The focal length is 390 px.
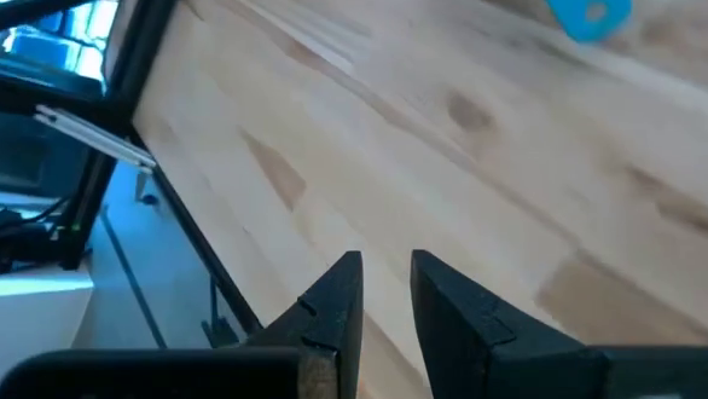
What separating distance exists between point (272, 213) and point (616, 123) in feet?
0.892

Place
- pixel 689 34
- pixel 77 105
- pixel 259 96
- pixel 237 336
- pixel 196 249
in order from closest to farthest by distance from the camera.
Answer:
pixel 689 34, pixel 237 336, pixel 259 96, pixel 196 249, pixel 77 105

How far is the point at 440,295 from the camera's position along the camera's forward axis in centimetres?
7.9

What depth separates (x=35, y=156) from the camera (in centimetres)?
173.5

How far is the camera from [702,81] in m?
0.185

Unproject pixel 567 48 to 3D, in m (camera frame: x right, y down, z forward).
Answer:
(0.121, -0.085, 0.221)

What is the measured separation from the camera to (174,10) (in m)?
0.516

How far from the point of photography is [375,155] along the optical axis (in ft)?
0.977

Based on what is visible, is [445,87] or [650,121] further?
[445,87]

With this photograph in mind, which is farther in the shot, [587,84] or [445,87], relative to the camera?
[445,87]

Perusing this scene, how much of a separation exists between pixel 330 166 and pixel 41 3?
395 millimetres

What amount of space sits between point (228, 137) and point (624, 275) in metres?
0.363

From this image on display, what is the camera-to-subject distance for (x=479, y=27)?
0.255 metres

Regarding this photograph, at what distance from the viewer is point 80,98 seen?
20.22 inches

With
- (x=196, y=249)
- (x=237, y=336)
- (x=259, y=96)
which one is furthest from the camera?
(x=196, y=249)

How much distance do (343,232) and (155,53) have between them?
16.43 inches

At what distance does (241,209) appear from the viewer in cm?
39.3

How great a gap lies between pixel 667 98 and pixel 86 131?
58.8 centimetres

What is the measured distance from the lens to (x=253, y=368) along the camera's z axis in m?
0.034

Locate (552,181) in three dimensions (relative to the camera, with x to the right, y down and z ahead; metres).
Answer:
(0.112, -0.010, 0.221)

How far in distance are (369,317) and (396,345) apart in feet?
0.094

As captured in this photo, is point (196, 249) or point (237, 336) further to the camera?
point (196, 249)

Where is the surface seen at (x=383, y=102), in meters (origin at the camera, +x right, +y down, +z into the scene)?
(0.022, -0.074, 0.297)
